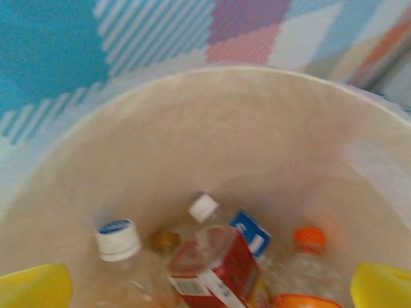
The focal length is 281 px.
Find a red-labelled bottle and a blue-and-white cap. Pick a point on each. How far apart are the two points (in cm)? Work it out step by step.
Red-labelled bottle: at (216, 274), depth ≈ 22.0 cm
Blue-and-white cap: at (118, 239), depth ≈ 20.7 cm
Difference across the image ≈ 8.0 cm
Depth difference = 22.0 − 20.7 = 1.3 cm
Total distance = √(difference across the image² + depth difference²) = √(8.0² + 1.3²) = 8.1 cm
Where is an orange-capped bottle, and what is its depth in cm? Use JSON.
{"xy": [309, 285], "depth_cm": 24.7}
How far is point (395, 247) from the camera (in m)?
0.21
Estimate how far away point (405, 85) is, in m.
0.57
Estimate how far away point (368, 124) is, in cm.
18.2
